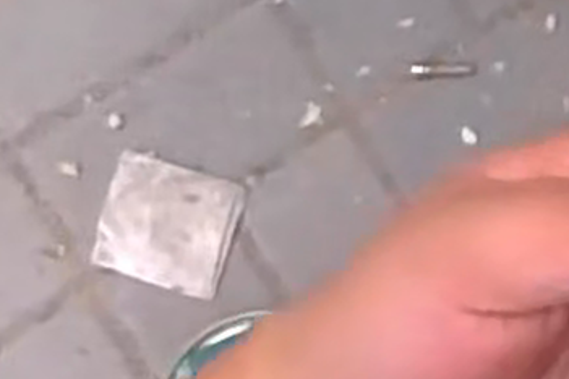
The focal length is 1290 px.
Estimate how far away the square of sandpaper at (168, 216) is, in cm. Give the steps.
Edge pixels: (101, 205), (232, 247)
Physical size ~ 8.8 cm
Size in the image = sqrt((232 - 101)**2 + (247 - 205)**2) = 138 px
Depth = focal length * physical size / size in the image = 1290 * 8.8 / 138 = 82.3 cm
